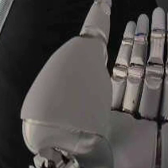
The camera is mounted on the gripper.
Determine whether pixel <12, 48> is positioned at a distance of less than 60 cm from the camera.
No
Guess how far pixel <31, 51> is from the lens. Answer in cm.
Around 92.8 cm
I want to know how far pixel <17, 64> is from the camera. Answer in cm.
Around 97.6 cm
So which is further, pixel <37, 71> or pixel <6, 29>?
Pixel <6, 29>
What depth does the camera see pixel <28, 10> at? Answer in cm.
Around 107.9 cm
